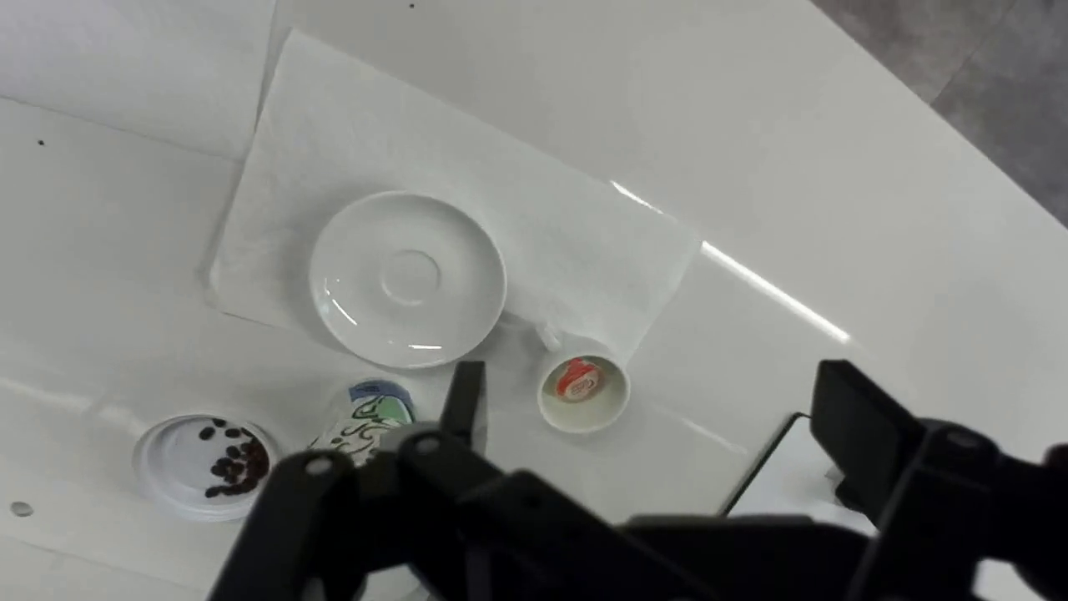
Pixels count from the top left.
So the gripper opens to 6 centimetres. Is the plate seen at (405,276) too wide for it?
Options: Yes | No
Yes
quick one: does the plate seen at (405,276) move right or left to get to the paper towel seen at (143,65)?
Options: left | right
left
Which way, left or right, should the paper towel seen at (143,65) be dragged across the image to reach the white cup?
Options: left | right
right
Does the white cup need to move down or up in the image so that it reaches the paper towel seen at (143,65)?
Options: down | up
up
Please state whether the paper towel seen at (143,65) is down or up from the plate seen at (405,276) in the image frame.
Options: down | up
up
